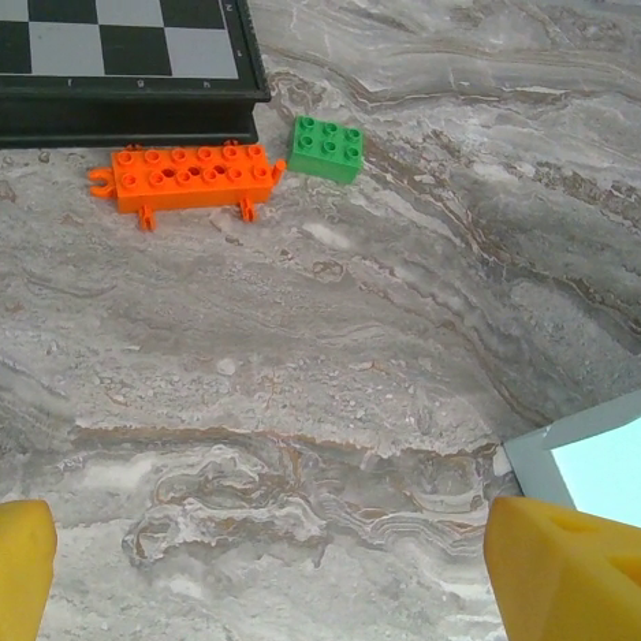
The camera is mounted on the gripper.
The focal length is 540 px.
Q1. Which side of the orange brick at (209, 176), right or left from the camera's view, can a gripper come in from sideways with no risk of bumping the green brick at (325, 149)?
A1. left

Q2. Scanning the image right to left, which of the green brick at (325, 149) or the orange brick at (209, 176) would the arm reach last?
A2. the orange brick

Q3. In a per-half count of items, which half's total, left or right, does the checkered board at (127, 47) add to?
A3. left

